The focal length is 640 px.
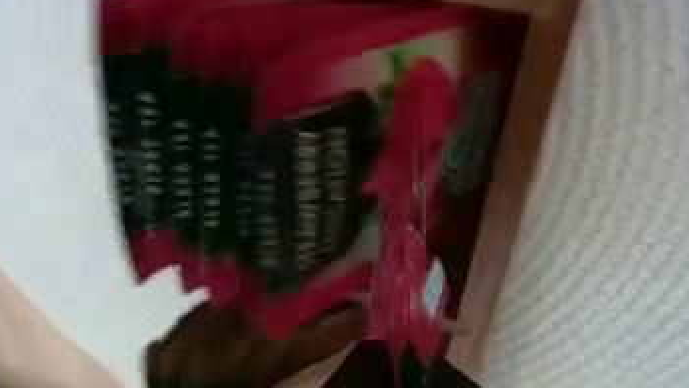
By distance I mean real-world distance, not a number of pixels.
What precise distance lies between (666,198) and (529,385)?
82 millimetres

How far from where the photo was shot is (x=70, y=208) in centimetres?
26.2

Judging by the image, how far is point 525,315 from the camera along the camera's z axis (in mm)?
202

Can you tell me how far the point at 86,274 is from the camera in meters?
0.28

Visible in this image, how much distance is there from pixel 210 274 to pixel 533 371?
12.8 cm

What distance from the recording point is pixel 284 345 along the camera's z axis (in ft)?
0.49

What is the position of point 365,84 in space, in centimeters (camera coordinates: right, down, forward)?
(0.4, -2.0, 11.9)

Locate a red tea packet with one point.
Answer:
(404, 194)

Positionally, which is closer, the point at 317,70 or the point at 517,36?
the point at 317,70

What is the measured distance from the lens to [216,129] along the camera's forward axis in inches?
4.66

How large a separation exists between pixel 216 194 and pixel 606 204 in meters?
0.11

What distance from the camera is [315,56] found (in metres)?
0.11

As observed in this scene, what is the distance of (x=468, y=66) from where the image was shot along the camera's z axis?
13.4 cm

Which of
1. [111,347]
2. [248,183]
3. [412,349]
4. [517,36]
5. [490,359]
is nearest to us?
[412,349]

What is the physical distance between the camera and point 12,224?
28.2 cm

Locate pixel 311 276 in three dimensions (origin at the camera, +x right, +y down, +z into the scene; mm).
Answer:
(-7, 17, 130)

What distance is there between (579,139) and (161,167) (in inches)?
4.20

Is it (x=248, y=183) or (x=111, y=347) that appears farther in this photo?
(x=111, y=347)
